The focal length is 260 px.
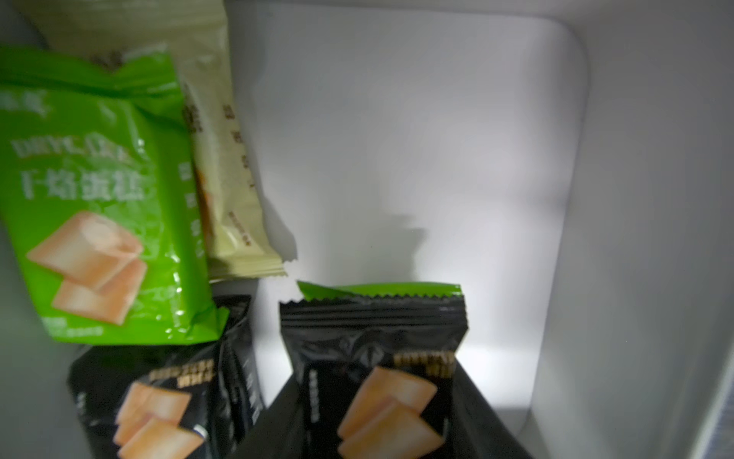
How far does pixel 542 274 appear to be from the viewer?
11.1 cm

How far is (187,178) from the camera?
0.238 feet

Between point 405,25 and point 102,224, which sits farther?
point 405,25

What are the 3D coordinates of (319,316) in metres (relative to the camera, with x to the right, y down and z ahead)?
(-0.013, 0.022, 0.065)

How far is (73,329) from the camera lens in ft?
0.242

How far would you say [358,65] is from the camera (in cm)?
8.9

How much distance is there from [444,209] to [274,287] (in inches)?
2.93

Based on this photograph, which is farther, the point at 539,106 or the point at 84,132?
the point at 539,106

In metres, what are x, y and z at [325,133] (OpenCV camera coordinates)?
(-0.016, -0.031, 0.094)

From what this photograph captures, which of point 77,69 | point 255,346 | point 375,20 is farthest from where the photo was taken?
point 255,346

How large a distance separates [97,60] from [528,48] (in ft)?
0.441

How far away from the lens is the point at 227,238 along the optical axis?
8.3cm

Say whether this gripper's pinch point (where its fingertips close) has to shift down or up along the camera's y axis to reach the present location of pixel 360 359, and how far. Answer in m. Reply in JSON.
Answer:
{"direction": "up", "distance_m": 0.019}

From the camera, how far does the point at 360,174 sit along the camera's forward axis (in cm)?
9.8

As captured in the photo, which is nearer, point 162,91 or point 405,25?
point 162,91

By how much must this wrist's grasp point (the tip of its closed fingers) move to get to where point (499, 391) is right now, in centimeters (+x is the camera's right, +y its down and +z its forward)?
(6.2, 2.6, 2.9)

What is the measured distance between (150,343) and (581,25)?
174 mm

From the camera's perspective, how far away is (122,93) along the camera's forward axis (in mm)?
62

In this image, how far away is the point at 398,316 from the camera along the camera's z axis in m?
0.065

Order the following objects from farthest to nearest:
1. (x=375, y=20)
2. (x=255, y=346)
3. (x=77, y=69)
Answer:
(x=255, y=346)
(x=375, y=20)
(x=77, y=69)

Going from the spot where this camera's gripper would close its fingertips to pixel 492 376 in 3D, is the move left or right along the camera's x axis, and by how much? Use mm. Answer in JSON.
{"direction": "right", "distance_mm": 58}

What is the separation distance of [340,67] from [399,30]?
2.3 cm

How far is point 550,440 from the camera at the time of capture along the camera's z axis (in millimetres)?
113

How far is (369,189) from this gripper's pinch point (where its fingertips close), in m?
0.063

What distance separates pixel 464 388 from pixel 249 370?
0.081 meters

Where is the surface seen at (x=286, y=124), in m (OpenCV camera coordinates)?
(-0.030, -0.033, 0.093)
